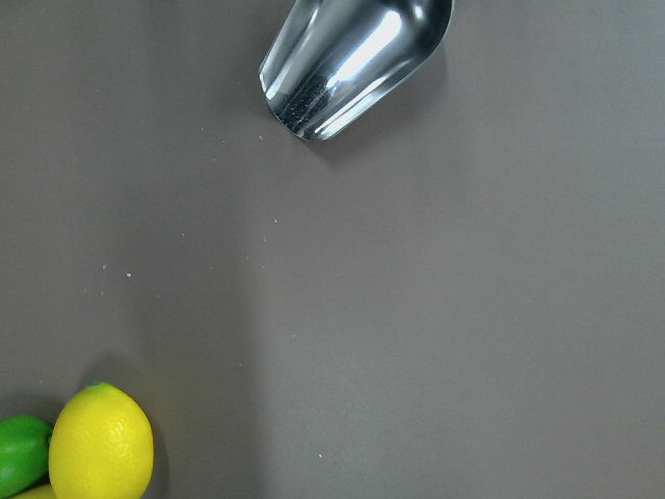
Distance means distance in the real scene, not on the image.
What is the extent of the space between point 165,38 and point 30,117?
0.117 m

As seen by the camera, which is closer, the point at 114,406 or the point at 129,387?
the point at 114,406

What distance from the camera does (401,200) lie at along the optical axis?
1.168ft

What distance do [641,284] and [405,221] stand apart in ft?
0.597

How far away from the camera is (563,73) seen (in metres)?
0.351

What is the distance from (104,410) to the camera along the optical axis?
324mm

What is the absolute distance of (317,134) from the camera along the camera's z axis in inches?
13.40

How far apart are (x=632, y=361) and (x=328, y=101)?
29.6 centimetres

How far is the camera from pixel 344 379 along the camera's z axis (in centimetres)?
36.3

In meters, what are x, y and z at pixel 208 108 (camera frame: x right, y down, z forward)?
(-0.093, -0.103, 0.355)

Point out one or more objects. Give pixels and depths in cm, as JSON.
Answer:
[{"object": "metal scoop", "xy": [348, 62], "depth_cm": 32.8}]

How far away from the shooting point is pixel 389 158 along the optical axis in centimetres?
35.5

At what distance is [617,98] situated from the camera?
13.82 inches

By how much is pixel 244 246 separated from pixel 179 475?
183 millimetres

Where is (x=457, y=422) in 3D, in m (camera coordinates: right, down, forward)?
(0.094, 0.132, 0.364)

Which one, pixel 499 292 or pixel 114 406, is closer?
pixel 114 406

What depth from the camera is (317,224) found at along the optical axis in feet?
1.172
